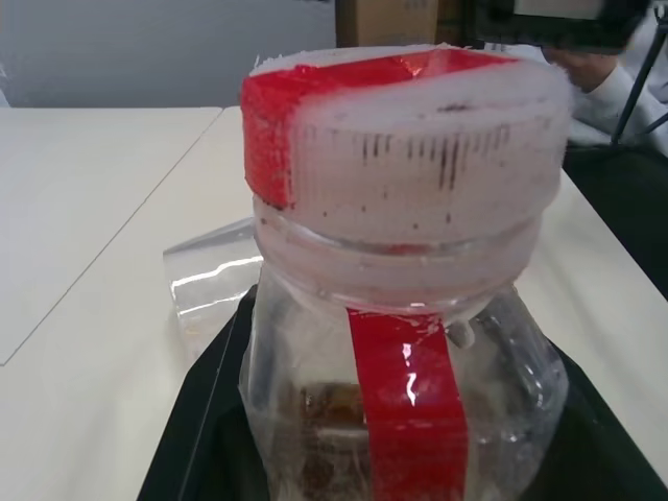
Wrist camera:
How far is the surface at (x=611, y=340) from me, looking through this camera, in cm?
23.3 cm

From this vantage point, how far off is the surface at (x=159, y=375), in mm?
221 mm

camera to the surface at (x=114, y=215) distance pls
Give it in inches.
13.9 in

